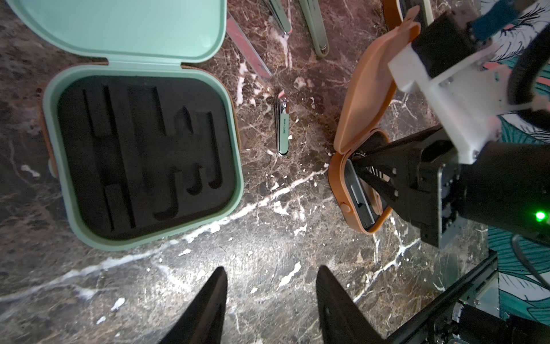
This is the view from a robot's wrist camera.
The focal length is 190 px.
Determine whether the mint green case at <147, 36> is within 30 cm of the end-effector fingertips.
yep
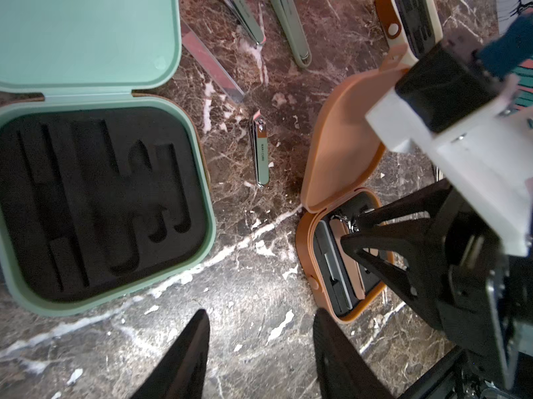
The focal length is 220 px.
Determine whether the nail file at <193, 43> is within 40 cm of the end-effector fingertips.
yep
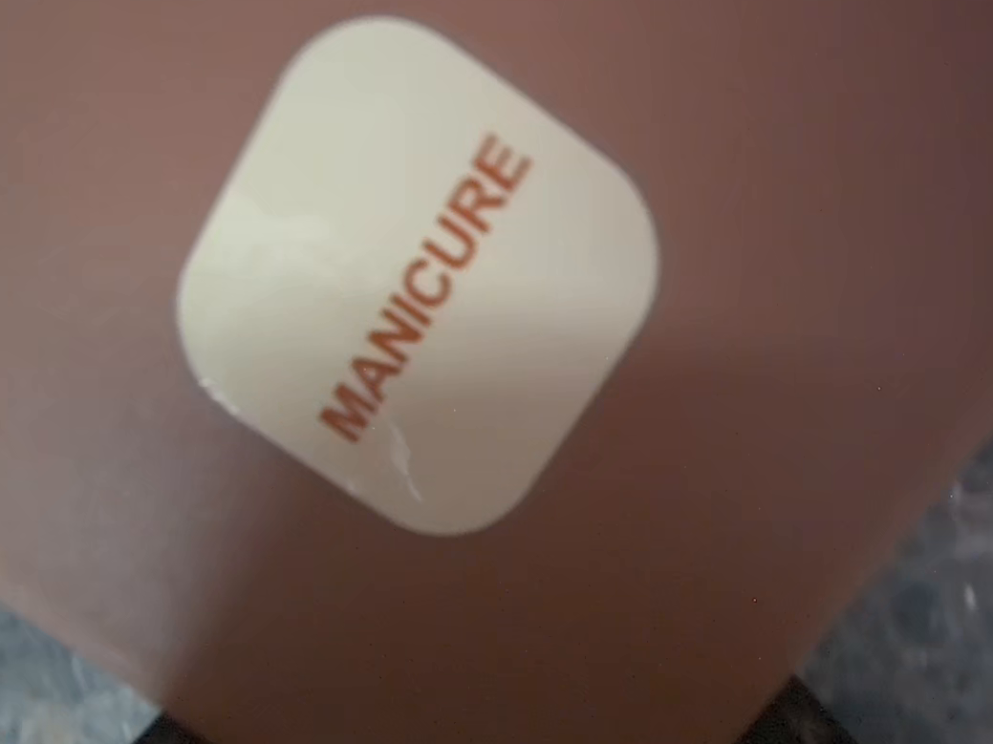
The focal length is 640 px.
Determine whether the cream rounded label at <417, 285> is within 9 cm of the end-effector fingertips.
yep
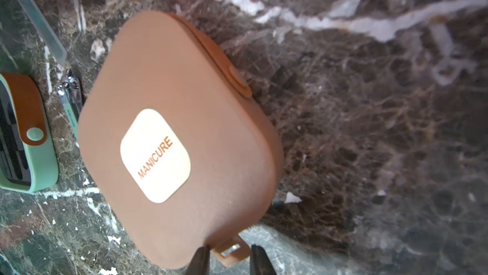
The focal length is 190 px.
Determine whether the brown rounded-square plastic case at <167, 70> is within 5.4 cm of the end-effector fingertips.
nope
